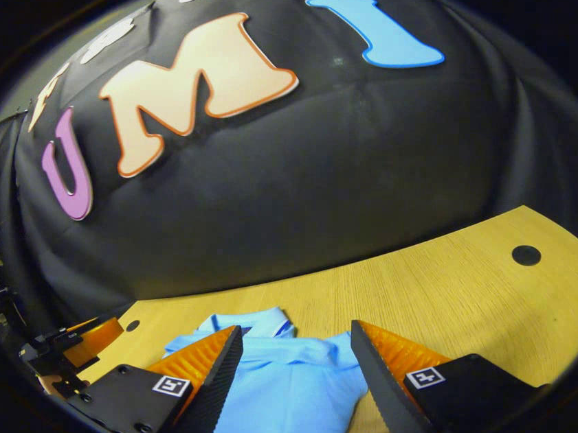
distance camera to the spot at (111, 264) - 16.7 in
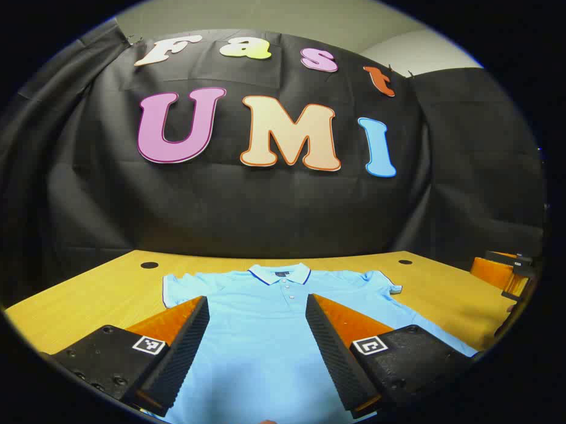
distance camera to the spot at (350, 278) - 18.5 in
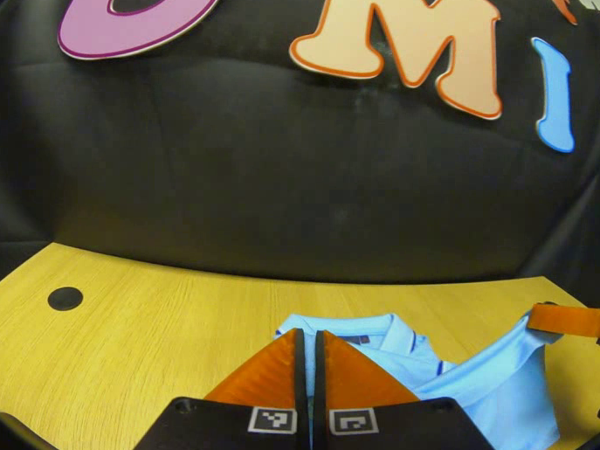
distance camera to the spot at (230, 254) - 15.9 in
